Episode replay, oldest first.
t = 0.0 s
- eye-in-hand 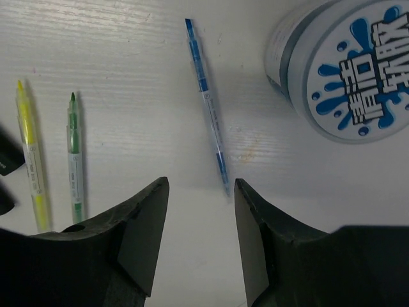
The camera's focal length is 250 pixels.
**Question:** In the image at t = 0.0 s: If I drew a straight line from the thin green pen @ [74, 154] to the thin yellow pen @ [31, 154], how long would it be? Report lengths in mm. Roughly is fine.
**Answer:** 34 millimeters.

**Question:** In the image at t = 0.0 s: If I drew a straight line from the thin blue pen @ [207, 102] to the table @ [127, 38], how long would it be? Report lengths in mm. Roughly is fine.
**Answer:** 66 millimeters.

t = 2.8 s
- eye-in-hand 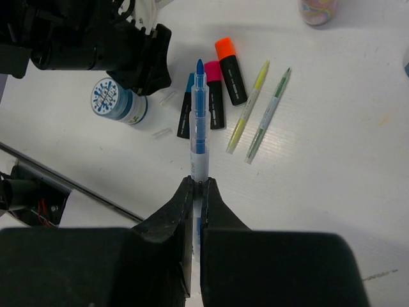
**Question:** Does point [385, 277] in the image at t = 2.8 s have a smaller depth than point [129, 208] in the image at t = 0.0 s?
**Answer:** No.

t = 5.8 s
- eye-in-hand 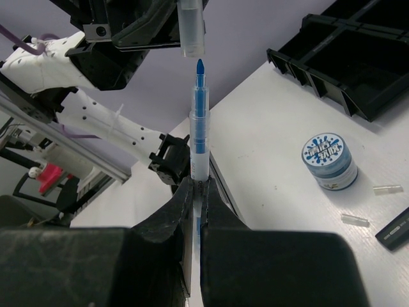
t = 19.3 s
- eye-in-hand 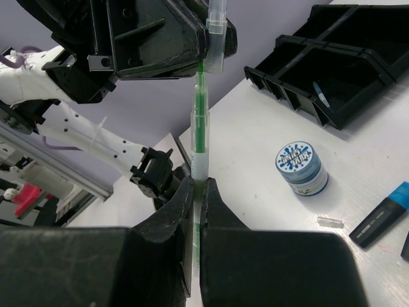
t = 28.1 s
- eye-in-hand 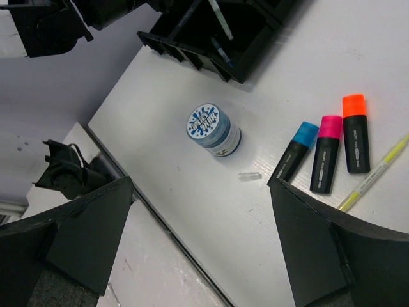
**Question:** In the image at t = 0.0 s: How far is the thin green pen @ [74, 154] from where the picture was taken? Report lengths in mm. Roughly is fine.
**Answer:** 193 millimeters.

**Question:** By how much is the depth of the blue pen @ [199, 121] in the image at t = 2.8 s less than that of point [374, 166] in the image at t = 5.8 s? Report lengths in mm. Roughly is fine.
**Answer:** 258 millimeters.

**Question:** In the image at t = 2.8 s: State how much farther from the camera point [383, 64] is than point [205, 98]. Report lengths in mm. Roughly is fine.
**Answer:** 190 millimeters.

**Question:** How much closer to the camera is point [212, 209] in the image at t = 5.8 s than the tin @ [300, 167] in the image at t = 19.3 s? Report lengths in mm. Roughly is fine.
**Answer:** 277 millimeters.

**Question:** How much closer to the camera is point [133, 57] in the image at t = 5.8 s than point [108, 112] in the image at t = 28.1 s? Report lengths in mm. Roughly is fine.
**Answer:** 396 millimeters.

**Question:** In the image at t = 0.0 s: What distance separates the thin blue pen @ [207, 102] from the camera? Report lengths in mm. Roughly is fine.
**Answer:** 181 millimeters.

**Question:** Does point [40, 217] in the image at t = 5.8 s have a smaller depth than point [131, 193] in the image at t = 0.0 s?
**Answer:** No.

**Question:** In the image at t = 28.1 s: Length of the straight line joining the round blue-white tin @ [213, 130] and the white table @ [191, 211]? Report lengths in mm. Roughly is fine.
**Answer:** 144 millimeters.

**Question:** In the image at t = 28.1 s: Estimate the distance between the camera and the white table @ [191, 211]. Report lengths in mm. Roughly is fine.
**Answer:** 415 millimeters.

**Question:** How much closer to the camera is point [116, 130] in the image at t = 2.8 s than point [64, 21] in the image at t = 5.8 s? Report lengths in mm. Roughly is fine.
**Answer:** 126 millimeters.

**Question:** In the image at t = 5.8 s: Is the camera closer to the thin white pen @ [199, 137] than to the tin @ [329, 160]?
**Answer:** Yes.

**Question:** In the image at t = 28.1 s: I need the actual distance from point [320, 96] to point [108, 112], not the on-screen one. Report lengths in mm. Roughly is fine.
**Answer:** 537 millimeters.

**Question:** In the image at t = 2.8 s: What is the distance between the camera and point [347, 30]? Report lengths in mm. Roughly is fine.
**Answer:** 328 millimeters.

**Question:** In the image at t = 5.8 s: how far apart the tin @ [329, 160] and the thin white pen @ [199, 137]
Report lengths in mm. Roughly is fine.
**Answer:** 289 millimeters.

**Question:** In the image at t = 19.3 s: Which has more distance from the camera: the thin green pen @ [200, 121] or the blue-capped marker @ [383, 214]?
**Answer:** The blue-capped marker.

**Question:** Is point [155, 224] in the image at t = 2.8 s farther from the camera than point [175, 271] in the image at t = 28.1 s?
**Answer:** No.

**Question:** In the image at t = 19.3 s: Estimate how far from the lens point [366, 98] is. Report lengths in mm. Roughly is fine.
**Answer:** 424 millimeters.

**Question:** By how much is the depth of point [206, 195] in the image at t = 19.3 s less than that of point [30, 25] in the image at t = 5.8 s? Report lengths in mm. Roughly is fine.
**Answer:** 480 millimeters.

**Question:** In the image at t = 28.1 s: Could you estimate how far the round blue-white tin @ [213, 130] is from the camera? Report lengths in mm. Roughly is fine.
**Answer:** 363 millimeters.

